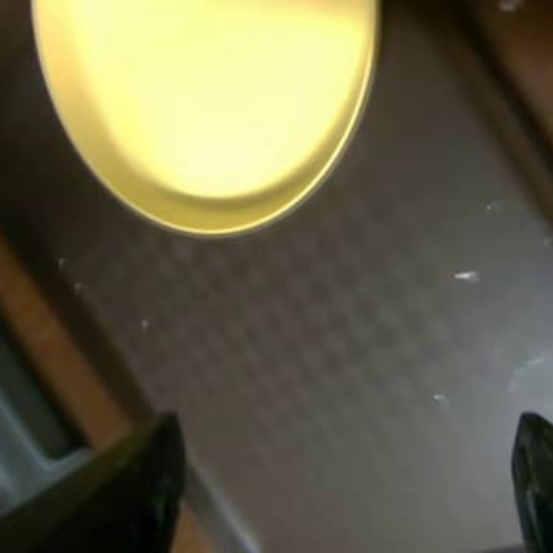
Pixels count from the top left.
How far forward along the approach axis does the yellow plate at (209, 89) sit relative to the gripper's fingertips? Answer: 18.8 centimetres.
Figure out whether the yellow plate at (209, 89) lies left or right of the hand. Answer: Left.
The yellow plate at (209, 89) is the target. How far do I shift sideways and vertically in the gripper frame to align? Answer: Left 6.7 centimetres; up 5.2 centimetres.
